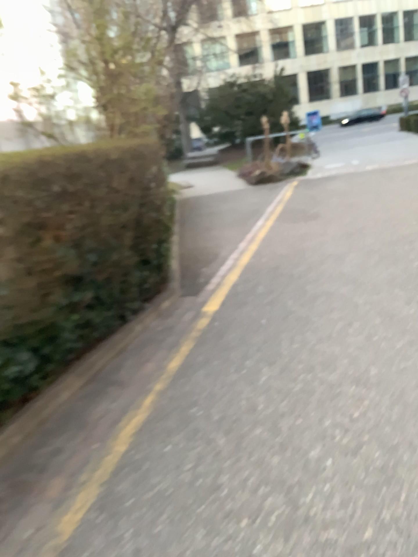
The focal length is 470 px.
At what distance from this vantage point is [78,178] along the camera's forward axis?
9.98 feet

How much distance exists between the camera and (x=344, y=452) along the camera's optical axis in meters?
2.05

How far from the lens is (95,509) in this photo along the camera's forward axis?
6.47 feet

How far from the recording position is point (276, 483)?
1941 millimetres

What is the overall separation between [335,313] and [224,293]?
1199mm

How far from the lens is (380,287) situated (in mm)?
3900

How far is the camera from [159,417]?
2.57 m

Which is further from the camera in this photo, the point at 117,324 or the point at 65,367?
the point at 117,324

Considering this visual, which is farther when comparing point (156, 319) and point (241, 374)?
point (156, 319)

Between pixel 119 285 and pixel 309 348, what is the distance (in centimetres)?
156

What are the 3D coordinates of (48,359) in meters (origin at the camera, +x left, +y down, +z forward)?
(0.99, 0.54, 2.90)

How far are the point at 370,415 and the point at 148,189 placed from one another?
2689mm

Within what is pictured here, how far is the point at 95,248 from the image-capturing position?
11.1 ft

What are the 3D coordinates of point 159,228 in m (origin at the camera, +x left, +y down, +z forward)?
(0.46, -0.42, 4.44)

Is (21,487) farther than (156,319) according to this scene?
No

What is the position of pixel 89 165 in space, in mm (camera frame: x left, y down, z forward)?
(797, -719, 3154)

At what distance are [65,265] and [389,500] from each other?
89.9 inches

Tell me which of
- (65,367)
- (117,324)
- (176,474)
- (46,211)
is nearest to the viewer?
(176,474)

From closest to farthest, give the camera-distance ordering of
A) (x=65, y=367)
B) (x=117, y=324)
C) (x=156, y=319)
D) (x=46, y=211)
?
(x=46, y=211)
(x=65, y=367)
(x=117, y=324)
(x=156, y=319)

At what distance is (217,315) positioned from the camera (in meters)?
3.95

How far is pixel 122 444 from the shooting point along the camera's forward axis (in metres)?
2.39

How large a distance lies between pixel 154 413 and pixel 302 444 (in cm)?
87

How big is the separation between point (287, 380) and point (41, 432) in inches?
55.7
